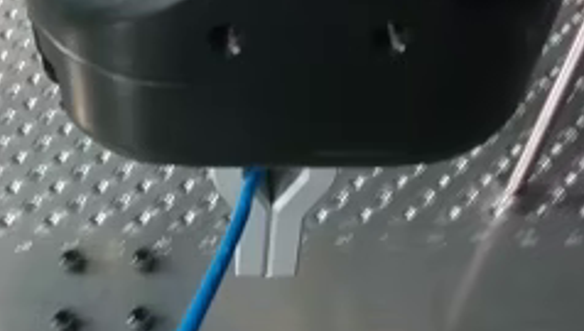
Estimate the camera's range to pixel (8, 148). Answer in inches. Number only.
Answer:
13.8
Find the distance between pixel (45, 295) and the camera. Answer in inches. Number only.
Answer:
11.5
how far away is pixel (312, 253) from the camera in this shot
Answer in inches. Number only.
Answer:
12.7
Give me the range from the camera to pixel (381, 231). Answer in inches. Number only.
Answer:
13.2
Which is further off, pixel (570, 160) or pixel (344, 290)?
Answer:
pixel (570, 160)
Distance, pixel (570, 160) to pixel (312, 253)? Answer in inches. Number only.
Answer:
5.6
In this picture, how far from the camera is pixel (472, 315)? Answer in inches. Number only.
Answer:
12.1
